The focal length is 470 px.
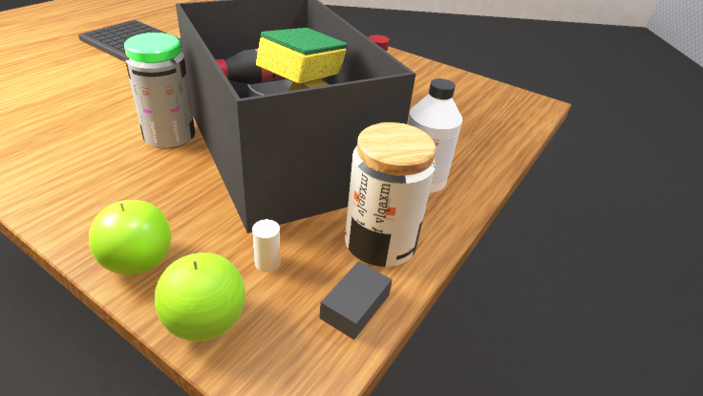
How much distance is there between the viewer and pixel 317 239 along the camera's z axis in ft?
1.789

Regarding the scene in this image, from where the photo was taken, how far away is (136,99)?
2.022 feet

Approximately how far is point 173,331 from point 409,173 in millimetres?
251

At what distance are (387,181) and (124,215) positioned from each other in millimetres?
255

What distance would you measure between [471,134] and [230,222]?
415mm

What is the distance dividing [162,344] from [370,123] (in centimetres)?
30.8

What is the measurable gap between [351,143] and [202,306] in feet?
0.800

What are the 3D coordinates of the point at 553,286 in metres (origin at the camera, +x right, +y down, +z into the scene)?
(0.671, 0.293, 1.584)

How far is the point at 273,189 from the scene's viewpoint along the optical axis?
0.522m

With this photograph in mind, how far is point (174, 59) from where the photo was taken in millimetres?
596

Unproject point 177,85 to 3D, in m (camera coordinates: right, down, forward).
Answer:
(-0.230, -0.148, 0.612)

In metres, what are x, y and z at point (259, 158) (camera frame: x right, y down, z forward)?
(-0.096, -0.041, 0.487)

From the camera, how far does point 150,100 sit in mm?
608

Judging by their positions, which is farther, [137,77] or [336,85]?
[137,77]

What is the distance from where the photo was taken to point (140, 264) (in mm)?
453

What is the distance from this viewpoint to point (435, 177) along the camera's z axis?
61.6 centimetres

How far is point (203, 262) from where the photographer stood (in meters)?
0.409

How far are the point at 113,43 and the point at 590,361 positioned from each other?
1.459 meters

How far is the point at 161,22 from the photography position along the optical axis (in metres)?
1.041
